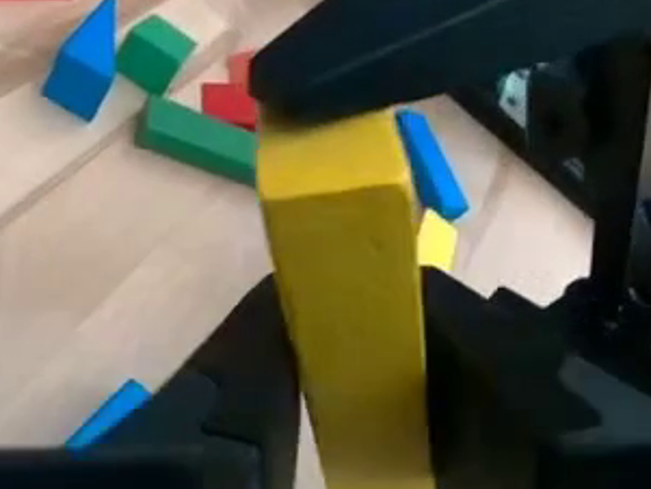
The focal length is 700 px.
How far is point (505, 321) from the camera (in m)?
0.085
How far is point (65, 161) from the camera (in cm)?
30.3
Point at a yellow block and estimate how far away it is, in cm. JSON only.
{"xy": [338, 200], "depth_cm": 7.0}
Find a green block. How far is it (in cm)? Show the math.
Location: (158, 46)
Opposite edges: (126, 35), (178, 70)
Span in the image = sqrt((178 - 126)^2 + (70 - 35)^2) = 63 px
Real span: about 3.0 cm
Distance from the camera = focal length * real span / span in the image = 700 * 3.0 / 63 = 33.3 cm
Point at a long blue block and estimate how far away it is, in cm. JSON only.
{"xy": [433, 176], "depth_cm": 42.6}
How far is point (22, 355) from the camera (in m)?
0.242
